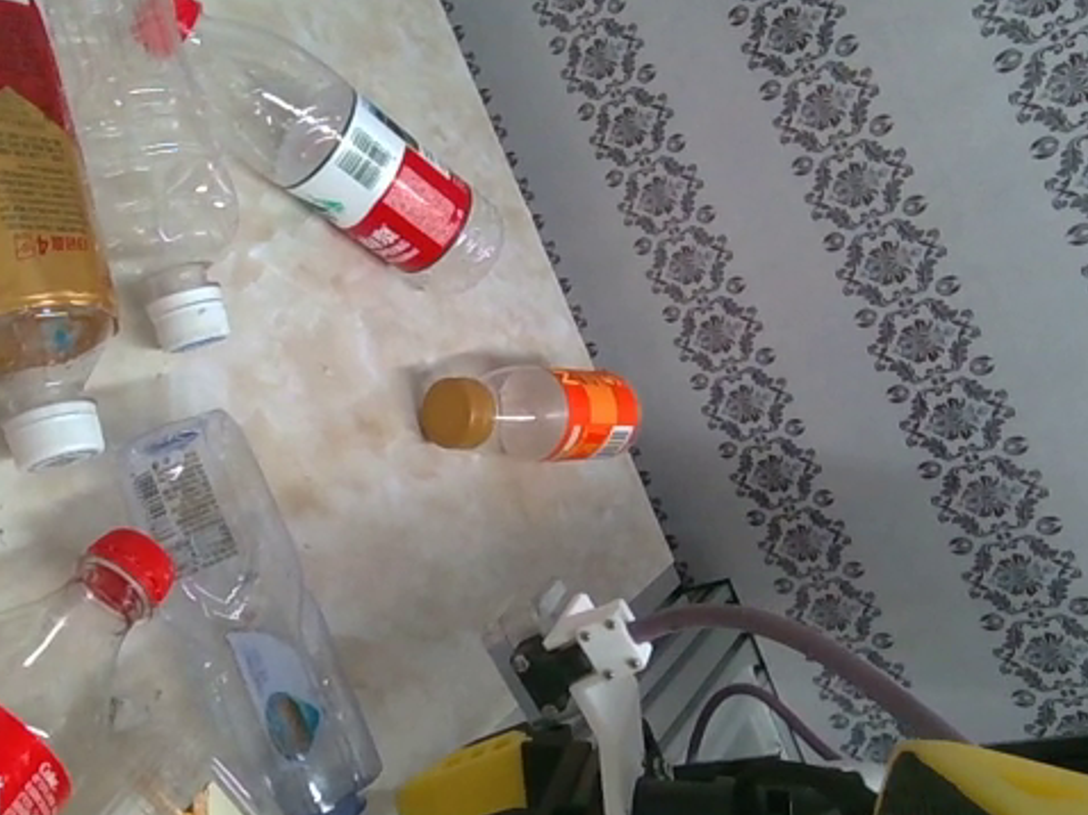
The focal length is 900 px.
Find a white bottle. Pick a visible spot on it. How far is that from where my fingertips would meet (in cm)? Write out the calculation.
Where the fingertips would meet: at (434, 778), depth ≈ 9.4 cm
White bottle: at (297, 124), depth ≈ 44.6 cm
Forward = object depth - fingertip depth = 44.6 - 9.4 = 35.2 cm
Right of the fingertips ≈ -6.5 cm
Down from the fingertips ≈ -19.8 cm
Total distance = sqrt(forward^2 + right^2 + down^2) = sqrt(35.2^2 + (-6.5)^2 + (-19.8)^2) = 40.9 cm
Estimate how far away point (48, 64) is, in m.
0.315
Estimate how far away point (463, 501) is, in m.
0.517
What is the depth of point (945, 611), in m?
0.658
